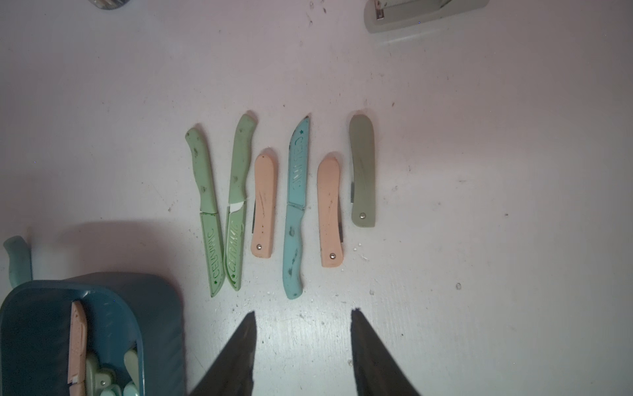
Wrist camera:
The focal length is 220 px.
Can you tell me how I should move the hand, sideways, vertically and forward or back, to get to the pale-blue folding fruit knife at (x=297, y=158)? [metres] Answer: left by 0.012, then up by 0.019, then forward by 0.159
